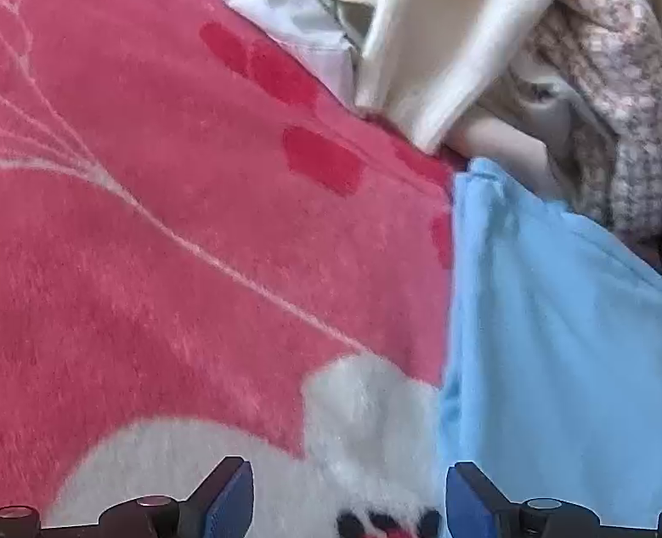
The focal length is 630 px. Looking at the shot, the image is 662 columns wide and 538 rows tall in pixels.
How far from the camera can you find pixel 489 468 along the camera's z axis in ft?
0.706

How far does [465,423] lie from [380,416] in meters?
0.034

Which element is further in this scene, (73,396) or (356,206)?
(356,206)

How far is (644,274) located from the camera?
355mm

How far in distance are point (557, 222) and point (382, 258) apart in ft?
0.425

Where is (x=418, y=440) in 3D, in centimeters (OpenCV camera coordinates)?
(3.1, 6.1, 22.1)

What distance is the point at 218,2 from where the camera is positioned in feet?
1.129

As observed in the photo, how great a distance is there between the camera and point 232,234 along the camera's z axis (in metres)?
0.240

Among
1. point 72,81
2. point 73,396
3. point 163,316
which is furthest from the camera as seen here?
point 72,81

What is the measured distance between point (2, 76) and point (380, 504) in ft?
0.700

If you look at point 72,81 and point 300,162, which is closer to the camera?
point 72,81

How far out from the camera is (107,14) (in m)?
0.283

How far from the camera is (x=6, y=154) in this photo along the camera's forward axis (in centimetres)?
20.0

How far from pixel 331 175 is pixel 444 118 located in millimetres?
93

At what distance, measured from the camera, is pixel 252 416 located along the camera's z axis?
193 mm

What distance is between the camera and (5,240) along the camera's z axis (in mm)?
180

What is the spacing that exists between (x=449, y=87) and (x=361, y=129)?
0.192ft

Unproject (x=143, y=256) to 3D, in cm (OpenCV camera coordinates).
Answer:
(-6.3, -0.5, 20.8)

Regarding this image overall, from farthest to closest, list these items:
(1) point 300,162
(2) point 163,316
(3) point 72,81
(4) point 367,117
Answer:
1. (4) point 367,117
2. (1) point 300,162
3. (3) point 72,81
4. (2) point 163,316

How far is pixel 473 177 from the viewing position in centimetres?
34.4

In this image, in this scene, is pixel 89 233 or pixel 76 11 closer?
pixel 89 233

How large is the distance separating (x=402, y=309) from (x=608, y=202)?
0.644ft

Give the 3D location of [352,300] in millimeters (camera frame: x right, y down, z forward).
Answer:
(8, 12, 251)
